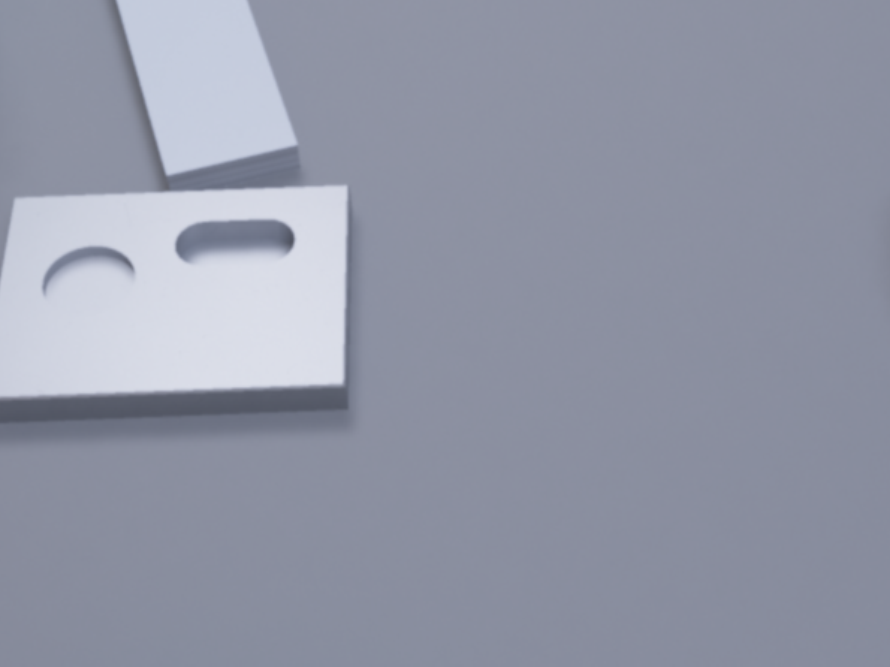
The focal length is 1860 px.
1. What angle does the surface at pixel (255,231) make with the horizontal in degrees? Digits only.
89
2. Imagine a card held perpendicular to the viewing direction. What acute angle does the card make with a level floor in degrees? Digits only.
39
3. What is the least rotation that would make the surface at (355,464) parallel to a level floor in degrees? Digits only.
0
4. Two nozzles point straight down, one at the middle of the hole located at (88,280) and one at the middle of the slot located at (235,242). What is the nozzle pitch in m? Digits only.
0.03
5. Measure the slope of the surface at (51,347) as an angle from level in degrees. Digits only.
0
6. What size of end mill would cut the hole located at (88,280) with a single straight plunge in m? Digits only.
0.02
